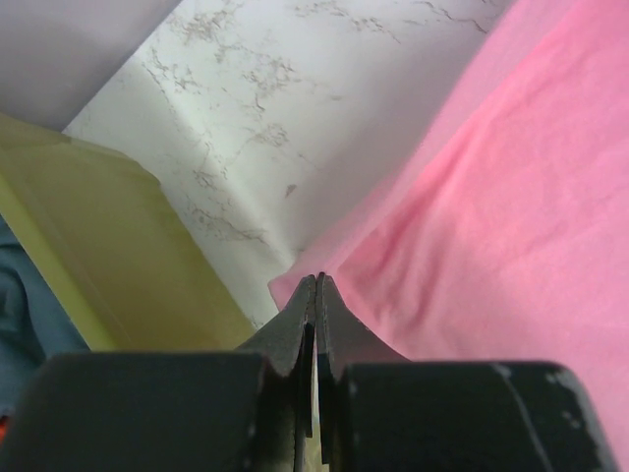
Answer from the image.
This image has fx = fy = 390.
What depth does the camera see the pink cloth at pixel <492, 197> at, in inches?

10.7

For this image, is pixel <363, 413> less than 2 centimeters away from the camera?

no

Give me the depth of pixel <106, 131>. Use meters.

0.321

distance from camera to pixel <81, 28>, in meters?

0.272

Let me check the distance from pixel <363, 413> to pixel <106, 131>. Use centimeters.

35.8

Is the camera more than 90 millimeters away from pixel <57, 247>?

yes

